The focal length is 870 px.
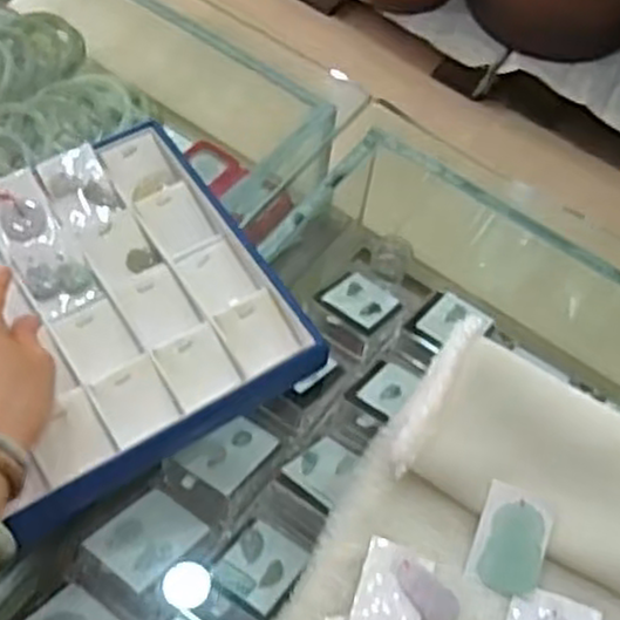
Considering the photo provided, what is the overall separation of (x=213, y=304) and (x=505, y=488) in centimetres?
23.3

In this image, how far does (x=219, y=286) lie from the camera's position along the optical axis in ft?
2.03

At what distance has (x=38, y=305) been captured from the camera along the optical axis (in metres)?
0.60

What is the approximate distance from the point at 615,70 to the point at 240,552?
5.146ft

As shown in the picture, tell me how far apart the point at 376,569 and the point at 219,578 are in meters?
0.13

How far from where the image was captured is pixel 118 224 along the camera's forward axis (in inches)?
25.19

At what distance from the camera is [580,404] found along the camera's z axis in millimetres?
556

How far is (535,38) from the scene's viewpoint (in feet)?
5.90

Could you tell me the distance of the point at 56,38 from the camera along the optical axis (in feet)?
2.75

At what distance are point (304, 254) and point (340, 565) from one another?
380mm

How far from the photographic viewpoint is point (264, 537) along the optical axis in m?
0.63

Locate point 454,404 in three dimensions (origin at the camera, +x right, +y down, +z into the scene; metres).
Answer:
(0.091, 0.061, 0.548)

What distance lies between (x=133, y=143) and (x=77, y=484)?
274 millimetres

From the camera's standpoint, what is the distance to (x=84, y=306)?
60.5 cm

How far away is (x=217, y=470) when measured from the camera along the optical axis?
638 millimetres

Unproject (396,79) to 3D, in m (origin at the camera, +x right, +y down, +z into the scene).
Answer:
(0.193, -0.513, 2.002)

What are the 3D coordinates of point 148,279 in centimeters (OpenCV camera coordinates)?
(-11.6, -2.0, 62.0)
